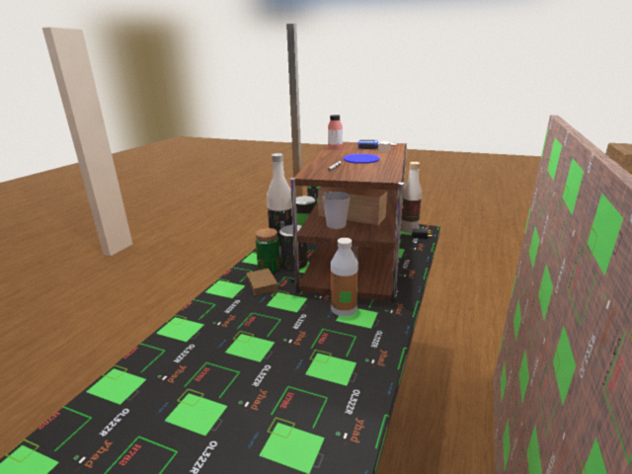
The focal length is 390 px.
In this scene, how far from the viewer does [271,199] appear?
3.633 feet

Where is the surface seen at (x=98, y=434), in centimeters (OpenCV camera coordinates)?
(-34.7, 31.4, 62.6)

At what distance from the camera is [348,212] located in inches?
39.80

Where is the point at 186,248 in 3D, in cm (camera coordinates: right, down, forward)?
(-89.0, 7.8, 269.2)

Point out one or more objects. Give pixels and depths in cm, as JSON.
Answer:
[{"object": "bottle", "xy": [278, 198], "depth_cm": 109.9}, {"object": "block", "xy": [359, 204], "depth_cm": 98.7}, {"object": "cup", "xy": [336, 208], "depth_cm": 94.0}, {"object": "jar", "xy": [268, 250], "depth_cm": 105.2}]

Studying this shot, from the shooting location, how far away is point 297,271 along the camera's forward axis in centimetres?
97.1

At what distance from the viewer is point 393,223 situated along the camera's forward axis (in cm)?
99.3

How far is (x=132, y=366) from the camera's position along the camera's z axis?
2.506ft

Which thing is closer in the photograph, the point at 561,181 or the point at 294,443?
the point at 294,443

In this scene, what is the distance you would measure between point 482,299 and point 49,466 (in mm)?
1935

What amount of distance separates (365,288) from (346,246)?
18.0 cm

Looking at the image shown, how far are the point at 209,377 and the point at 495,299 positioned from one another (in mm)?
1733

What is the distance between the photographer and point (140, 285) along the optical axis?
7.374 ft

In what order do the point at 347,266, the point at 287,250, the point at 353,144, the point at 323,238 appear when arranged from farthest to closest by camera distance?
the point at 353,144 > the point at 287,250 > the point at 323,238 > the point at 347,266

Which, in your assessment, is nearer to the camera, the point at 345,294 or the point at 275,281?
the point at 345,294

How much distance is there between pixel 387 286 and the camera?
3.221 ft

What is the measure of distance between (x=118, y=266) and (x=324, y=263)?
1.868 meters

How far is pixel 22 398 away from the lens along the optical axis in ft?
4.926
